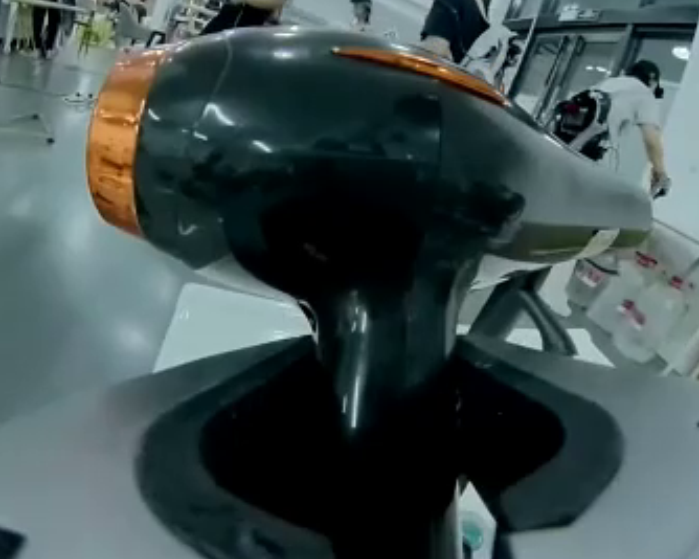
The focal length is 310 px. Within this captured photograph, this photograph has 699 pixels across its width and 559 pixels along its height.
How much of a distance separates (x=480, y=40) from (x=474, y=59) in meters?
0.11

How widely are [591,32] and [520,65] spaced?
118.3 centimetres

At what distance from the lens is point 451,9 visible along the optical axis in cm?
79.5

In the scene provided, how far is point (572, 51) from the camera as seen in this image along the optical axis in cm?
250.2

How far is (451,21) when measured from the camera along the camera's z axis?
0.81m

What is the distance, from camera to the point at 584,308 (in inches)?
70.23

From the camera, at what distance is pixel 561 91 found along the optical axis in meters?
2.77

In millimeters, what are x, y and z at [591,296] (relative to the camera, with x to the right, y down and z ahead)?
(1524, 194, 1742)

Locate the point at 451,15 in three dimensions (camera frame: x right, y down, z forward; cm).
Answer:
(35.2, -90.5, 80.4)

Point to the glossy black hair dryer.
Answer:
(344,162)

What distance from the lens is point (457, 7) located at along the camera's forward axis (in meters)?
0.79

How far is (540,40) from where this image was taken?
2958 mm

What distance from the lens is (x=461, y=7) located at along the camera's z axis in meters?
0.79
